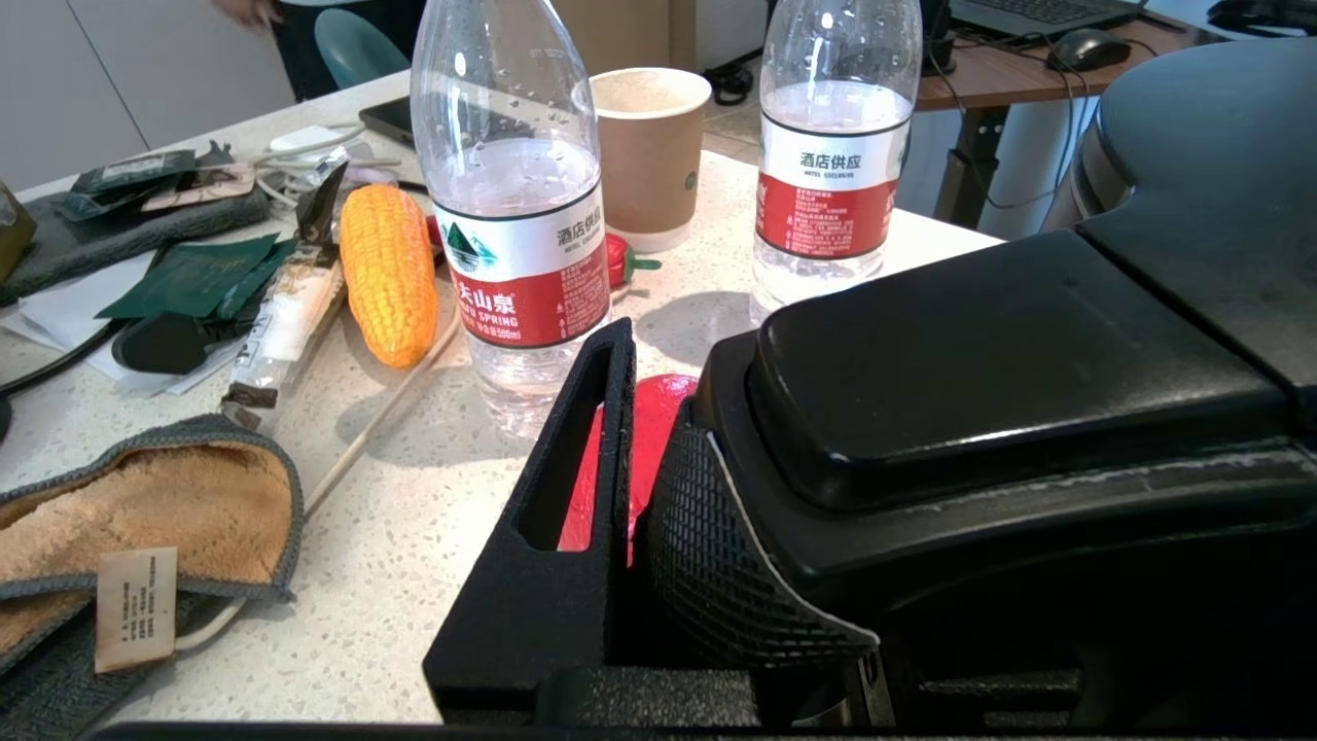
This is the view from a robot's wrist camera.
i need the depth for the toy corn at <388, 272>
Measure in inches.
Approx. 13.4 inches.
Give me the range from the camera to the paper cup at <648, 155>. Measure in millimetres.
Approx. 376 millimetres.
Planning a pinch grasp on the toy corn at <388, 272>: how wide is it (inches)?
Approx. 1.8 inches.
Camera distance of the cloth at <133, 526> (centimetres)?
Approx. 22.5 centimetres.
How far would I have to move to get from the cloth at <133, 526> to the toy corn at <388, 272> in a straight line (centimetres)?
Approx. 16.2 centimetres.
